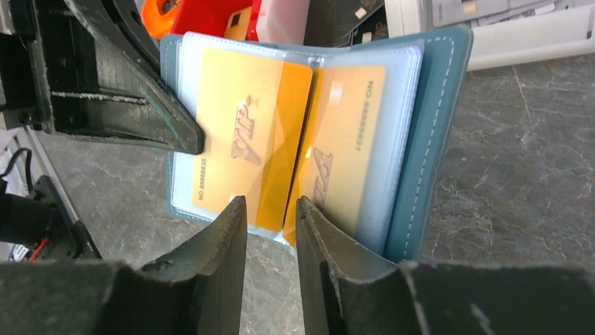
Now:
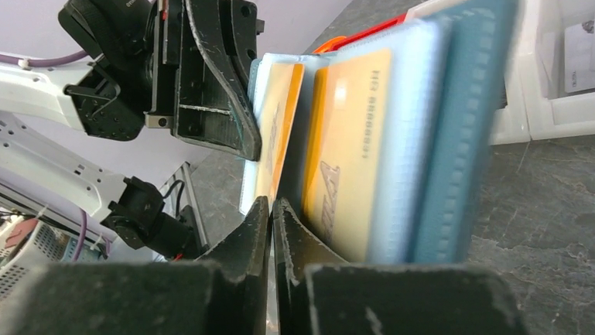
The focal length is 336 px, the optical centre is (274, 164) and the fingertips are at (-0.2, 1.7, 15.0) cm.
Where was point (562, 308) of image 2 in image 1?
[439, 238]
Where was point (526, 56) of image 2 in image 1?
out of view
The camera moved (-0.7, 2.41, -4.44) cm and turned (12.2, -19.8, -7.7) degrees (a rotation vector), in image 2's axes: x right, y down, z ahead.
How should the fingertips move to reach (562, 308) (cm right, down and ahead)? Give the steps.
Match in image 1: (439, 238)
Lens distortion: small
Corrected for the turn = (439, 238) rotated by (-12.2, 19.8, 7.7) degrees = (627, 396)
Disparity in y = 396 − 308 = 88 px
Pixels from centre = 396 − 164 = 232 px
Depth = (focal length × move down − pixels from centre × move ahead) / disparity = (336 × 2.41 − 232 × (-4.44)) / 88 = (809.76 − (-1030.08)) / 88 = 1839.84 / 88 = 20.9 cm
Right of the camera ≈ 18.2 cm
Down from the camera ≈ 9.1 cm
From the fingertips = (right, down, depth) − fingertips = (18.2, 9.1, 20.9) − (-0.2, 1.7, 15.0) = (18.4, 7.4, 5.9) cm
Between the fingers? no
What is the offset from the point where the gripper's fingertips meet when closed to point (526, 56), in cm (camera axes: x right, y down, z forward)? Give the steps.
Match in image 1: out of view, so can't triangulate
Depth by eye ≈ 24.6 cm
Right of the camera ≈ 18.7 cm
Down from the camera ≈ -8.0 cm
From the fingertips = (right, down, depth) − fingertips = (18.7, -8.0, 24.6) − (-0.2, 1.7, 15.0) = (18.9, -9.7, 9.6) cm
Between the fingers? no
